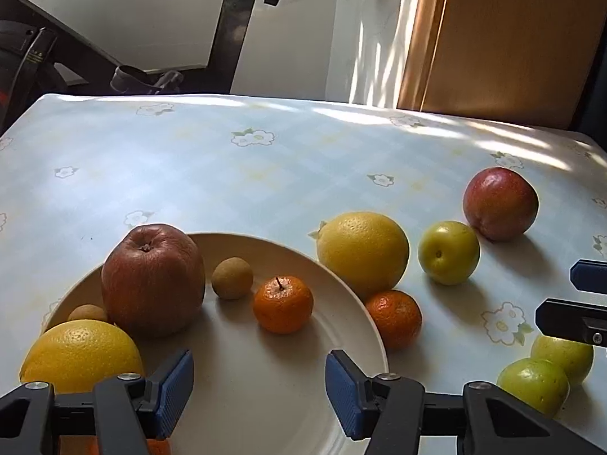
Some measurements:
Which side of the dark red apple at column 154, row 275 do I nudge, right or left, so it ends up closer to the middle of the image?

Left

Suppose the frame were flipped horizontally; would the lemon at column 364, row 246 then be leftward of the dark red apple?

Yes

